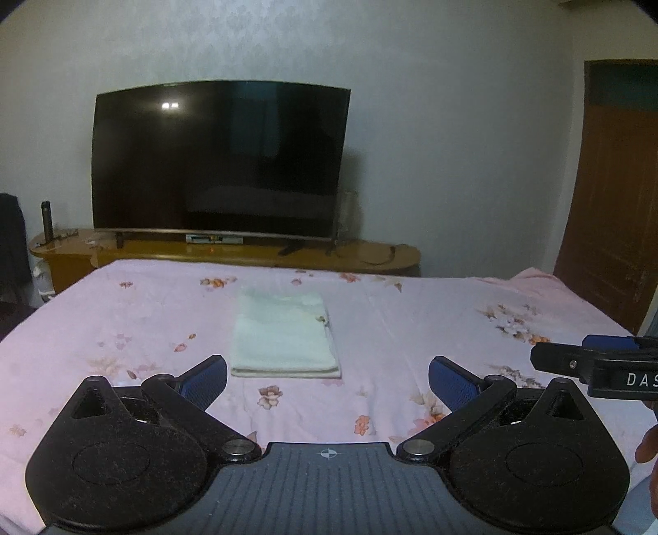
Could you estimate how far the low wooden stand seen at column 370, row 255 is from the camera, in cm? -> Roughly 141.1 centimetres
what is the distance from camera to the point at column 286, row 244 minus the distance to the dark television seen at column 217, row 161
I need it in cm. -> Roughly 24.4 centimetres
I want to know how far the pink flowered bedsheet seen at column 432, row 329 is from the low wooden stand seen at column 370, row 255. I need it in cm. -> Roughly 74.5 centimetres
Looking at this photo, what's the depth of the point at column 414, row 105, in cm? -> Roughly 138.2 centimetres
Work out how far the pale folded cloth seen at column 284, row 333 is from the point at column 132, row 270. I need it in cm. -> Roughly 52.5 centimetres
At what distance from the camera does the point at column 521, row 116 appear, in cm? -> Roughly 143.8 centimetres
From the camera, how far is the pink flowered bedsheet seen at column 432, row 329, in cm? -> Roughly 70.8 centimetres
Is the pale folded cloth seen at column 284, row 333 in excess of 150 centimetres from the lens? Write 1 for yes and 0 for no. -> 0
